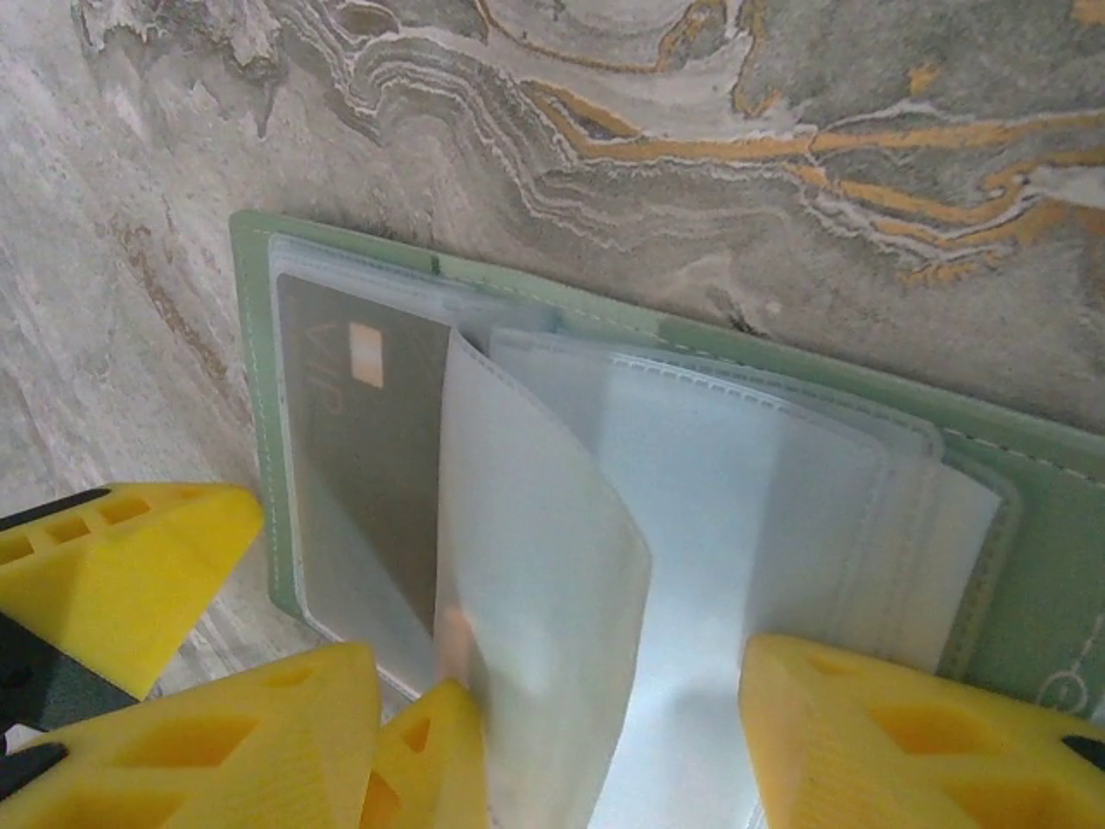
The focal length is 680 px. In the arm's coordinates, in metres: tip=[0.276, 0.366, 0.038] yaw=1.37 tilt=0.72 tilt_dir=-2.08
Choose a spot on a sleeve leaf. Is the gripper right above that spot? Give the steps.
Sleeve leaf: pixel (534, 588)
Where the gripper would land: (614, 632)
Offset right in the picture ≈ -0.014 m
Offset up in the picture ≈ 0.004 m
Picture right, in the arm's axes = (cos(yaw), sin(yaw)) = (cos(1.37), sin(1.37)) = (0.199, 0.980)
Picture up, in the arm's axes = (-sin(yaw), cos(yaw)) = (-0.980, 0.199)
Move = offset right × picture right + offset up × picture up = -0.014 × (0.199, 0.980) + 0.004 × (-0.980, 0.199) = (-0.007, -0.013) m
New position = tip + move = (0.276, 0.366) + (-0.007, -0.013) = (0.269, 0.353) m
Length of the move = √((-0.007)² + (-0.013)²) = 0.015 m
Lined up (within 0.02 m)? 0.015 < 0.02, so yes
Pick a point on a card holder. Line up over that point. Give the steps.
Card holder: pixel (1054, 553)
Where the gripper would land: (614, 632)
Offset right in the picture ≈ 0.051 m
Offset up in the picture ≈ 0.025 m
Picture right, in the arm's axes = (cos(yaw), sin(yaw)) = (cos(1.37), sin(1.37)) = (0.199, 0.980)
Picture up, in the arm's axes = (-sin(yaw), cos(yaw)) = (-0.980, 0.199)
Move = offset right × picture right + offset up × picture up = 0.051 × (0.199, 0.980) + 0.025 × (-0.980, 0.199) = (-0.014, 0.055) m
New position = tip + move = (0.276, 0.366) + (-0.014, 0.055) = (0.262, 0.421) m
Length of the move = √((-0.014)² + 0.055²) = 0.057 m
Lined up already (within 0.02 m)? 0.057 ≥ 0.02, so no
